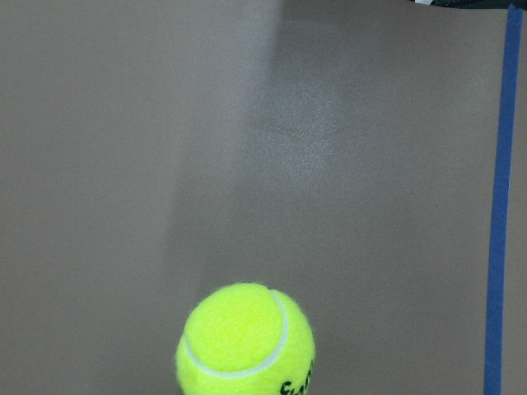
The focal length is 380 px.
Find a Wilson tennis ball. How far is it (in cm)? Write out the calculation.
Pixel: (245, 345)
Edges: (180, 339), (313, 339)
Size in pixels = 313 - 180 = 133 px
True size ≈ 6.5 cm
Distance = focal length × true size / size in pixels = 380 × 6.5 / 133 = 18.6 cm
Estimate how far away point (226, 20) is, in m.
0.281
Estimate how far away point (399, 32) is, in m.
0.278
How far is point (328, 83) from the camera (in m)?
0.269
